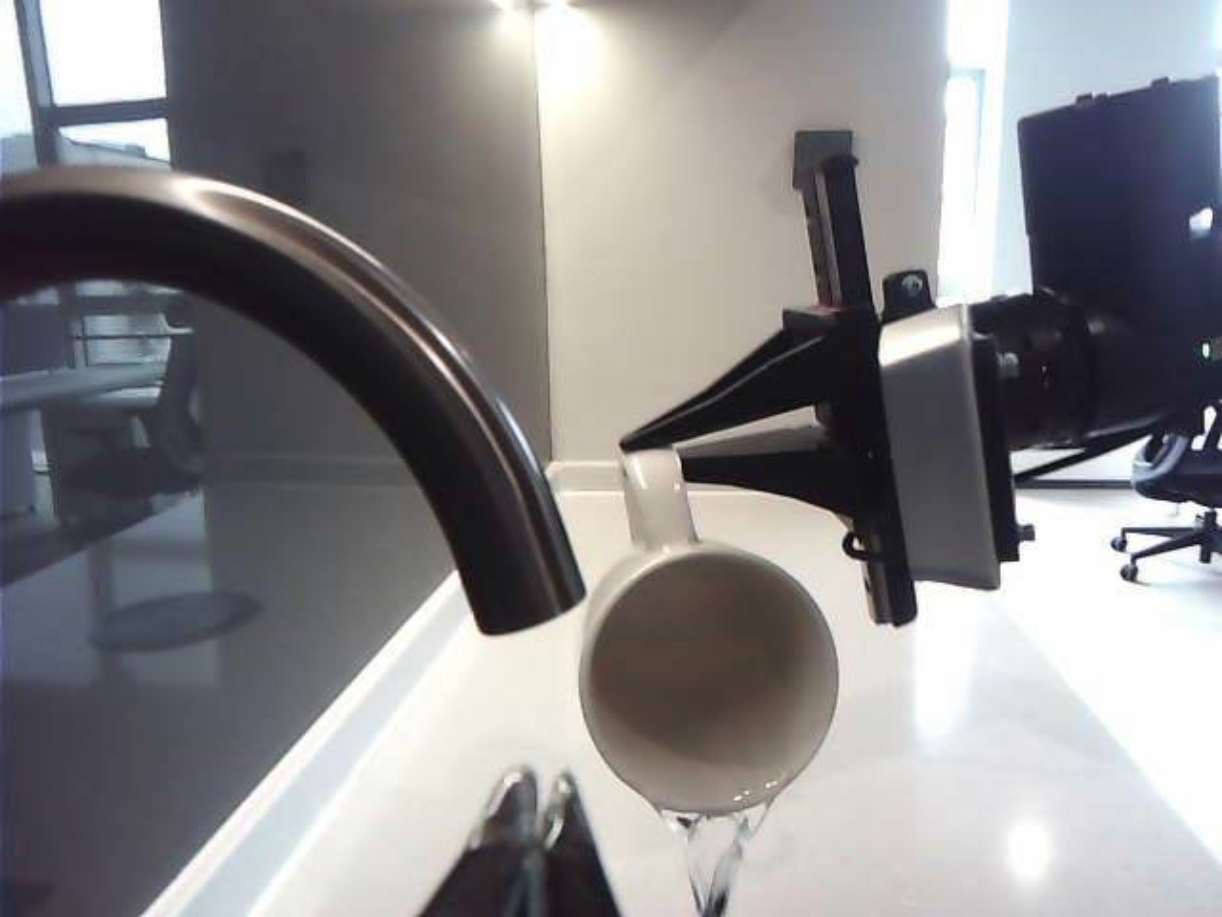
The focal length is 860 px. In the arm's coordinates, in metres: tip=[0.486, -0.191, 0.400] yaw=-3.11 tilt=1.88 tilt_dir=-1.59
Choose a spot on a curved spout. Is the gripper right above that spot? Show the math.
Curved spout: pixel (214, 239)
Where the gripper would land: below the picture
Error right in the picture ≈ -0.060 m
Error up in the picture ≈ 0.080 m
Picture right, in the arm's axes = (cos(yaw), sin(yaw)) = (cos(-3.11), sin(-3.11)) = (-1.000, -0.032)
Picture up, in the arm's axes = (-sin(yaw), cos(yaw)) = (0.032, -1.000)
Move = error right × picture right + error up × picture up = -0.060 × (-1.000, -0.032) + 0.080 × (0.032, -1.000) = (0.063, -0.078) m
New position = tip + move = (0.486, -0.191) + (0.063, -0.078) = (0.549, -0.269) m
Distance to move = √(0.063² + (-0.078)²) = 0.100 m
Lined up (within 0.02 m)? 0.100 ≥ 0.02, so no
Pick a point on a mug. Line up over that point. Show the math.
Mug: pixel (707, 679)
Where the gripper would land: below the picture
Error right in the picture ≈ 0.029 m
Error up in the picture ≈ 0.210 m
Picture right, in the arm's axes = (cos(yaw), sin(yaw)) = (cos(-3.11), sin(-3.11)) = (-1.000, -0.032)
Picture up, in the arm's axes = (-sin(yaw), cos(yaw)) = (0.032, -1.000)
Move = error right × picture right + error up × picture up = 0.029 × (-1.000, -0.032) + 0.210 × (0.032, -1.000) = (-0.022, -0.211) m
New position = tip + move = (0.486, -0.191) + (-0.022, -0.211) = (0.464, -0.402) m
Distance to move = √((-0.022)² + (-0.211)²) = 0.212 m
Already lined up (within 0.02 m)? 0.212 ≥ 0.02, so no
